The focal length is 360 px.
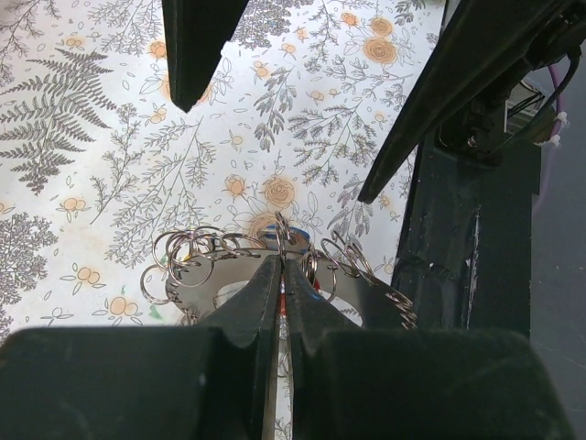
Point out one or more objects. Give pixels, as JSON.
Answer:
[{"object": "keyring", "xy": [213, 281]}]

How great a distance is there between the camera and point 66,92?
1.072 ft

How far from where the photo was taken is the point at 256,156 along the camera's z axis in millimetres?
329

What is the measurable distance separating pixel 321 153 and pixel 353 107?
0.069 m

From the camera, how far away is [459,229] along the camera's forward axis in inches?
13.03

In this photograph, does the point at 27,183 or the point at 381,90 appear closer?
the point at 27,183

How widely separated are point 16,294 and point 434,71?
299 mm

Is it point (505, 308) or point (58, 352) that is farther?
point (505, 308)

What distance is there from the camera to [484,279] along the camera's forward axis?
314 millimetres

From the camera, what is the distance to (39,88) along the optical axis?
1.063 ft

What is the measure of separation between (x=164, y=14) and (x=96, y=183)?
219mm

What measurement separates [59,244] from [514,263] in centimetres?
38.6

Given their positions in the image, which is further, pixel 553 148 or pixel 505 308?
pixel 553 148

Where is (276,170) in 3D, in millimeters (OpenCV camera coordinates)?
(-8, -47, 326)

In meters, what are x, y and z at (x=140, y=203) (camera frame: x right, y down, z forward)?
(-0.120, -0.017, 0.296)

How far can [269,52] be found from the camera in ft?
1.249

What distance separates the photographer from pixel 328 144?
1.133ft

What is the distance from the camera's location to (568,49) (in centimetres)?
29.4
